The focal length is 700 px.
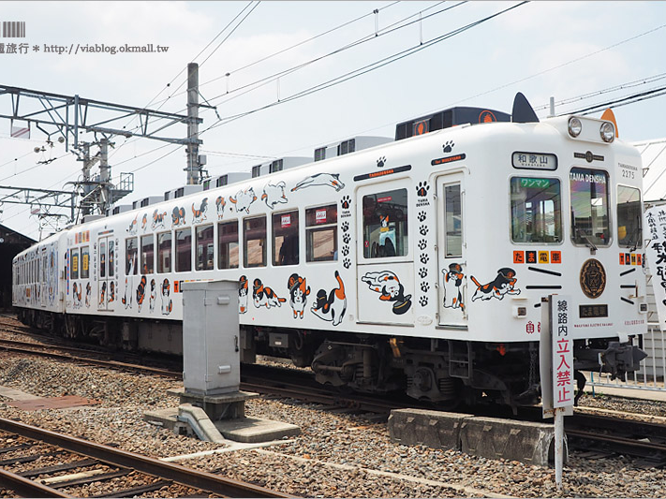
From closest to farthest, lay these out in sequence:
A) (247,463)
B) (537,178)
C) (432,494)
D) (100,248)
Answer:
(432,494) → (247,463) → (537,178) → (100,248)

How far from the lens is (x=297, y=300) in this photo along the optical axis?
10.5m

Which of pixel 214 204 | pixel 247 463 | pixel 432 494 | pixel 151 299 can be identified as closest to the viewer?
pixel 432 494

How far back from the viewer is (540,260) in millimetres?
7781

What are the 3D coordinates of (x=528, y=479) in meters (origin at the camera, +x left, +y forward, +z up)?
(-1.64, 5.90, -1.94)

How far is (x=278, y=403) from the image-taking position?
10219 millimetres

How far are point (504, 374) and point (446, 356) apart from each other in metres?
0.69

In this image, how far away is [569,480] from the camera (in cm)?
597

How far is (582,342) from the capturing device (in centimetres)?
819

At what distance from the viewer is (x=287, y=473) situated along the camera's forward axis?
618cm

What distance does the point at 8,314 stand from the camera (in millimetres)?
49304

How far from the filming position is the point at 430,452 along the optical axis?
22.8 ft

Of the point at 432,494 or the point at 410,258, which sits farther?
the point at 410,258

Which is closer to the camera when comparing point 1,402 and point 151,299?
point 1,402

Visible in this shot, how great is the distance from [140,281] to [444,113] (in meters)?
9.30

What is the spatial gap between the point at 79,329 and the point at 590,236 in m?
17.4

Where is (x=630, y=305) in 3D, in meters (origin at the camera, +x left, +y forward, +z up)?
(-3.60, 8.50, -0.68)

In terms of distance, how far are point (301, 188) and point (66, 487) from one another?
223 inches

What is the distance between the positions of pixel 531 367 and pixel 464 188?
212cm

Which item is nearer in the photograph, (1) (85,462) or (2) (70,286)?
(1) (85,462)

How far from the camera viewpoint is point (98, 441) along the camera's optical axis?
7538mm

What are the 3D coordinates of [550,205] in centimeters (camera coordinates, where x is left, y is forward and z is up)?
(-246, 795, 50)

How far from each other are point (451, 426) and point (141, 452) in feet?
10.2
